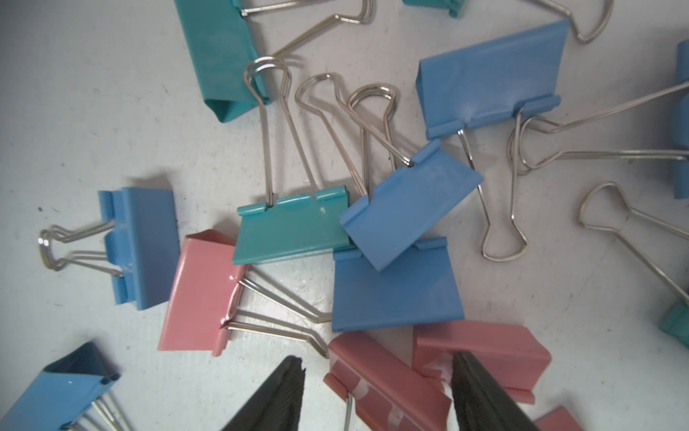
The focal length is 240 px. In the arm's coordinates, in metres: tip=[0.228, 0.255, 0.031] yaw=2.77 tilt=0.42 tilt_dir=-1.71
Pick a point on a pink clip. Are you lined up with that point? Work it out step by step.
Pink clip: at (388, 392)
Going straight down, the gripper lands at: (372, 362)
Gap right in the picture ≈ 0.006 m
Gap up in the picture ≈ -0.006 m
Picture right, in the arm's axes = (cos(yaw), sin(yaw)) = (cos(2.77), sin(2.77)) = (-0.932, 0.363)
Picture up, in the arm's axes = (-sin(yaw), cos(yaw)) = (-0.363, -0.932)
Move = gap right * picture right + gap up * picture up = 0.006 * (-0.932, 0.363) + (-0.006) * (-0.363, -0.932) = (-0.003, 0.008) m
Goal = tip + move = (0.228, 0.255) + (-0.003, 0.008) = (0.225, 0.263) m
Length of the move = sqrt((-0.003)^2 + 0.008^2) = 0.009 m
Lined up (within 0.02 m)? 0.009 < 0.02, so yes
